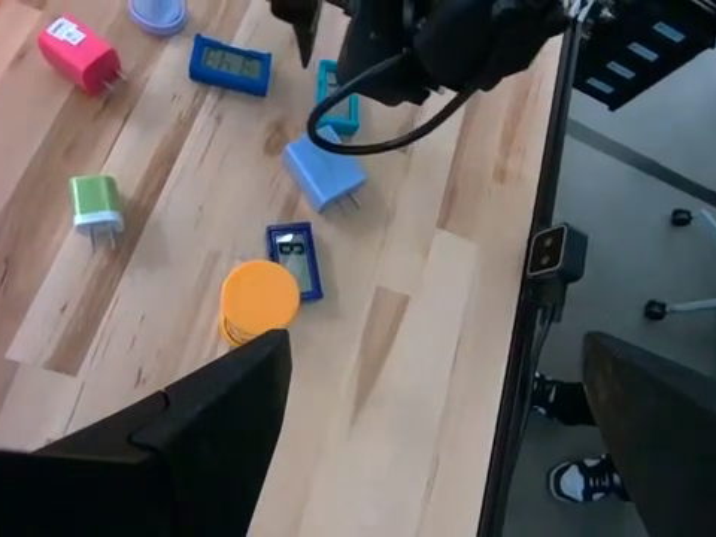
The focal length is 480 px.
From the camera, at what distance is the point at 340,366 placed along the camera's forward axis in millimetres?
380

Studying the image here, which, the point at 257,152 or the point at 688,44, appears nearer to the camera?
the point at 257,152

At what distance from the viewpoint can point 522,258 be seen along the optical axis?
450mm

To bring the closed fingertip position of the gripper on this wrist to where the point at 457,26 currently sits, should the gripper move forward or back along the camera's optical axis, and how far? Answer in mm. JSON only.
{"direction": "forward", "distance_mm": 118}

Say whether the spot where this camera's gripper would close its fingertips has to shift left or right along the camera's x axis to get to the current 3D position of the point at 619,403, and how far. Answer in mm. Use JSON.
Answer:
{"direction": "right", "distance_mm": 31}

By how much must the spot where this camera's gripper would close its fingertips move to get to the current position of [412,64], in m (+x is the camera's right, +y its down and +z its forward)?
(0.014, -0.136, 0.166)

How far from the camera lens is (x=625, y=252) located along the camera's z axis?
5.018 feet

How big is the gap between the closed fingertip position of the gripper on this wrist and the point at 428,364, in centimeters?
30.0

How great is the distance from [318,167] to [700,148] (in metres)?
1.963

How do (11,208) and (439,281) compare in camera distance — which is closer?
(11,208)

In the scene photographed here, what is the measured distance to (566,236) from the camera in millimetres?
404

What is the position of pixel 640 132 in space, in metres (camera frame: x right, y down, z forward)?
(1.029, -0.498, 1.692)

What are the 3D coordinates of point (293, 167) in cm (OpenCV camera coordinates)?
(-5.2, -8.1, 39.4)

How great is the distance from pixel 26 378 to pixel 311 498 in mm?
207

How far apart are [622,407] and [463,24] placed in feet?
0.652

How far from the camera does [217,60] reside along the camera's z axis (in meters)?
0.403

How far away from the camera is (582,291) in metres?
1.446

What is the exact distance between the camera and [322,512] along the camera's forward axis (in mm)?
351

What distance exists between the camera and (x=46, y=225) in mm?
351

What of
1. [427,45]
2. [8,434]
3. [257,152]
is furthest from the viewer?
[257,152]

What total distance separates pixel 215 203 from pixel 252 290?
0.440 feet

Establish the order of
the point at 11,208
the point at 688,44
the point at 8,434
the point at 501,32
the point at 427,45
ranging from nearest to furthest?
the point at 501,32 < the point at 427,45 < the point at 8,434 < the point at 11,208 < the point at 688,44

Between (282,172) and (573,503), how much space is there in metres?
1.283

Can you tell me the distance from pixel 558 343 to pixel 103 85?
131.7 cm

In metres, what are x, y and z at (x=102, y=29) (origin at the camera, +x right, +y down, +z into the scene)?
(-0.203, -0.191, 0.397)

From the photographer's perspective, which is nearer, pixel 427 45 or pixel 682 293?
pixel 427 45

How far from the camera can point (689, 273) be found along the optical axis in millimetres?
1584
